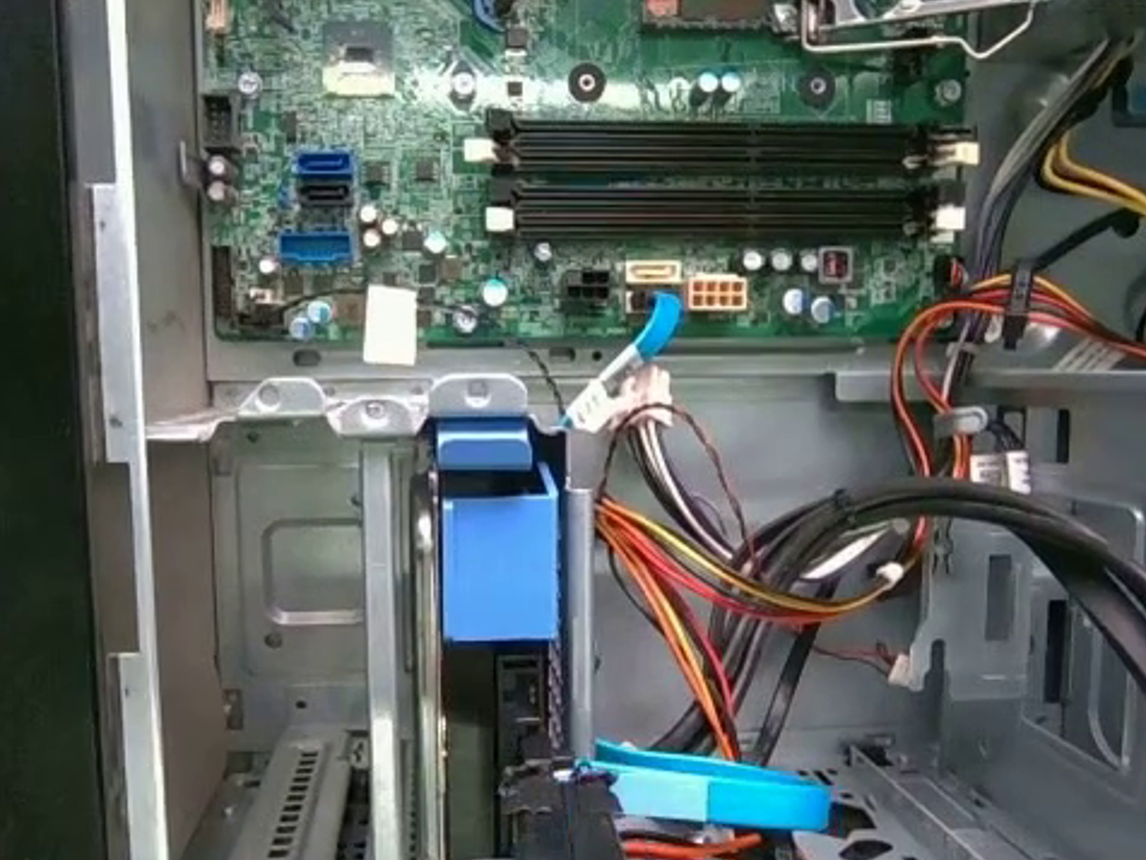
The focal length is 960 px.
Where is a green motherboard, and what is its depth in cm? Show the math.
Position in the image: (526, 102)
Edge pixels: (203, 112), (964, 112)
Size in pixels = 964 - 203 = 761 px
Actual size: about 24.6 cm
Depth = focal length * actual size / size in pixels = 960 * 24.6 / 761 = 31.0 cm
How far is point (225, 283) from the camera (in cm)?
29.9
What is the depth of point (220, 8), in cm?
29.0
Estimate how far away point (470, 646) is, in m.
0.178
